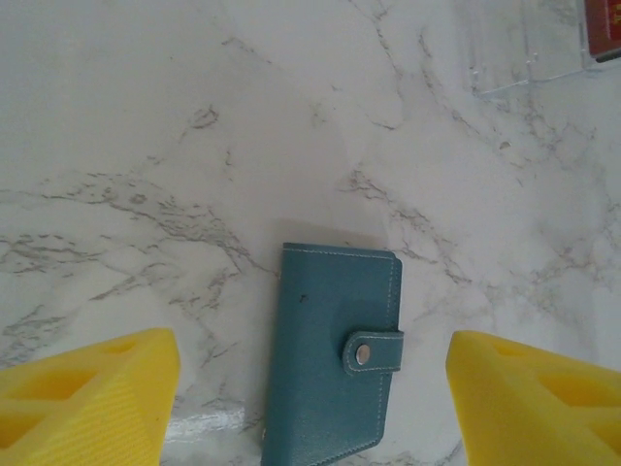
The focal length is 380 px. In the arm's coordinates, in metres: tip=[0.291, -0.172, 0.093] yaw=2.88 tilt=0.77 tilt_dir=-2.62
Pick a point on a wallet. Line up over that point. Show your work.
Wallet: pixel (335, 354)
Going straight down, the gripper lands at: (206, 299)
Gap right in the picture: about 0.057 m
Gap up in the picture: about -0.029 m
Picture right, in the arm's axes = (cos(yaw), sin(yaw)) = (cos(2.88), sin(2.88)) = (-0.966, 0.259)
Picture up, in the arm's axes = (-sin(yaw), cos(yaw)) = (-0.259, -0.966)
Move = gap right * picture right + gap up * picture up = 0.057 * (-0.966, 0.259) + (-0.029) * (-0.259, -0.966) = (-0.048, 0.043) m
Target = tip + move = (0.291, -0.172) + (-0.048, 0.043) = (0.243, -0.129) m
Distance to move = sqrt((-0.048)^2 + 0.043^2) = 0.064 m
Already lined up (within 0.02 m)? 0.064 >= 0.02, so no
